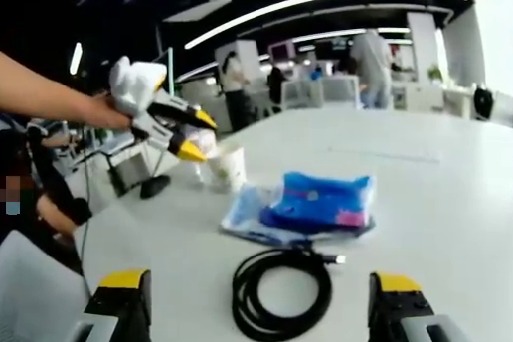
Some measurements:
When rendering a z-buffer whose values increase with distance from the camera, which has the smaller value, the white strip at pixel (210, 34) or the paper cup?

The paper cup.

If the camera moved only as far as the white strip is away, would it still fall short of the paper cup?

No.

